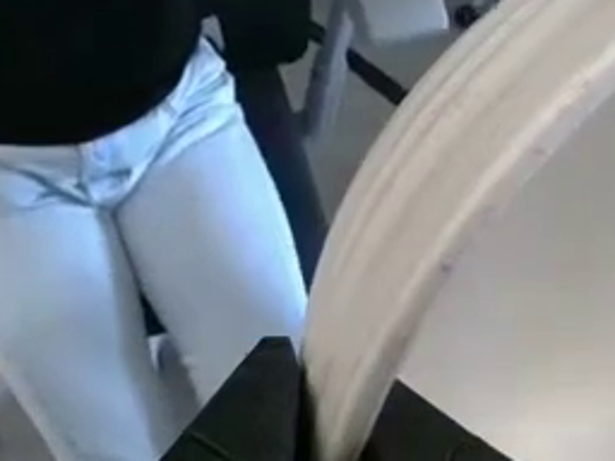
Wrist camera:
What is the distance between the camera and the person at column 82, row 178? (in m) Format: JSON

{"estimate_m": 0.751}

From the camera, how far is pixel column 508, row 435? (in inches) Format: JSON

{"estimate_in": 5.7}

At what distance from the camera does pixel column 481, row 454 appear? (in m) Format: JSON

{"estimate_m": 0.073}

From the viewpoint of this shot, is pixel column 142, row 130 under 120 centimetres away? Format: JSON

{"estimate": true}

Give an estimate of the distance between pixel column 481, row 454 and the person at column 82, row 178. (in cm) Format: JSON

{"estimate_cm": 72.1}

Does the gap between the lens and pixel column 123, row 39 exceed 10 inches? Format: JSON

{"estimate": true}

